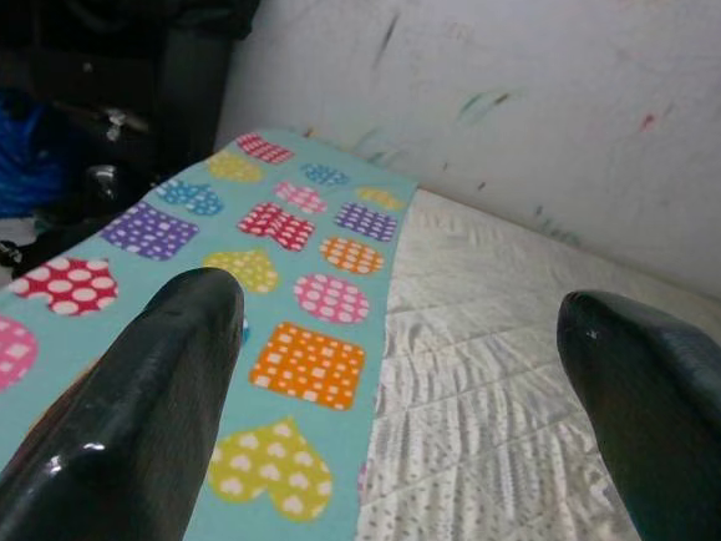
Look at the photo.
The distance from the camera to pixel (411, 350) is 30.4 inches.
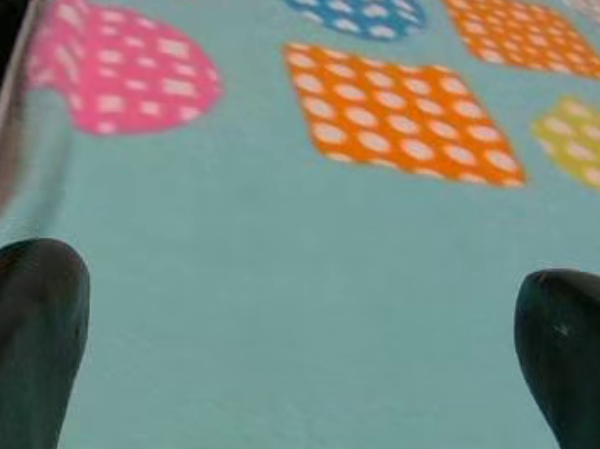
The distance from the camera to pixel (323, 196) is 13.8 inches.
